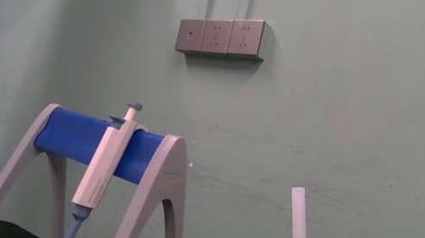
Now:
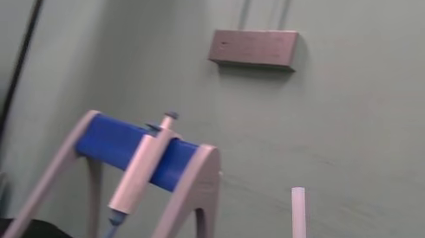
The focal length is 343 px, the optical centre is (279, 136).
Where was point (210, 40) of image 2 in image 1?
[176, 30]
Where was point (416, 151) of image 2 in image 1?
[382, 136]
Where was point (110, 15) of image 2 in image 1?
[70, 4]
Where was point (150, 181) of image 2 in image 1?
[115, 174]
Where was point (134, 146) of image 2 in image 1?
[98, 139]
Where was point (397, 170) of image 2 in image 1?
[365, 155]
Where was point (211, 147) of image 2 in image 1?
[177, 138]
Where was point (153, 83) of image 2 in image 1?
[118, 75]
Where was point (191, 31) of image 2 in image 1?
[156, 21]
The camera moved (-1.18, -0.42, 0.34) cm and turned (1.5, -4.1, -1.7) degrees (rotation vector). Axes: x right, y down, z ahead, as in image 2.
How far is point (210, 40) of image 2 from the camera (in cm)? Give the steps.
In image 1: (176, 30)
Lens distortion: small
Corrected for the turn = (176, 30) rotated by (-1.5, 4.1, 1.7) degrees = (206, 39)
Disparity in x = 206 - 210 = -4 px, too small to triangulate
Estimated depth ≈ 99.3 cm
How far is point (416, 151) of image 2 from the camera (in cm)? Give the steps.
In image 1: (382, 136)
Lens distortion: small
Corrected for the turn = (382, 136) rotated by (-1.5, 4.1, 1.7) degrees = (409, 149)
Disparity in x = 409 - 416 = -7 px, too small to triangulate
Estimated depth ≈ 66.5 cm
